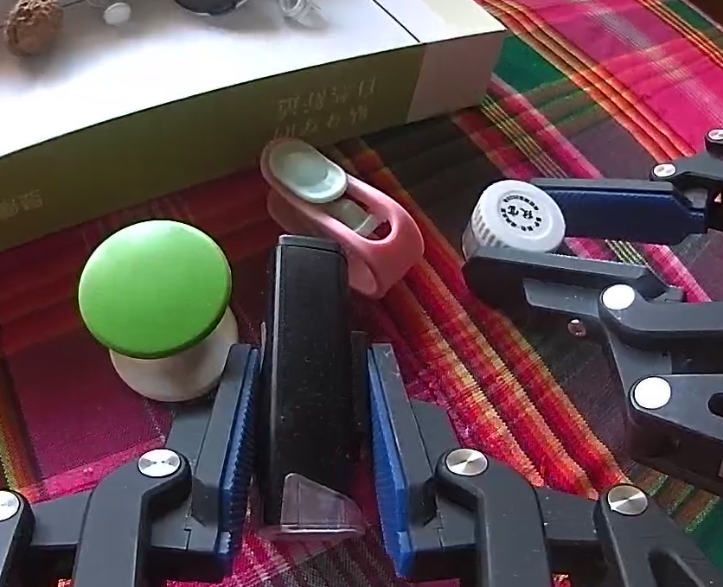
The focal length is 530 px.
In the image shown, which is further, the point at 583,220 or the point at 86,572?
the point at 583,220

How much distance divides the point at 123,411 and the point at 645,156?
21.3cm

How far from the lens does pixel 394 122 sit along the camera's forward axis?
0.583 feet

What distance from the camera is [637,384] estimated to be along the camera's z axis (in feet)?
0.300

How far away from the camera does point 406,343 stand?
0.462 feet

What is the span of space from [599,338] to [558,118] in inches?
4.78

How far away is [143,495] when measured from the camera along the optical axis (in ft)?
0.235

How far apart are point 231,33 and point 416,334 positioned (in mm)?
150

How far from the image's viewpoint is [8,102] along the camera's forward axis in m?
0.165

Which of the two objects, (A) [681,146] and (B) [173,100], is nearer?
(B) [173,100]

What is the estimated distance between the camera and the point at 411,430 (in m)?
0.092

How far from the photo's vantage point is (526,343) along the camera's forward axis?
0.145 meters

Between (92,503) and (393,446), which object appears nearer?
(92,503)

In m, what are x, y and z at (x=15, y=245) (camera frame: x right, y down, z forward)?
(-0.102, -0.012, 0.134)

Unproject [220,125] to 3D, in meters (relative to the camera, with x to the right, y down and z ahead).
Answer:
(-0.039, -0.046, 0.139)

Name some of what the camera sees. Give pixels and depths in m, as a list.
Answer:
- green-walled box (151, 165): 0.138 m

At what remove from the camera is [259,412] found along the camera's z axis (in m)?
0.102

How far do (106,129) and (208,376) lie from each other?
0.067 m
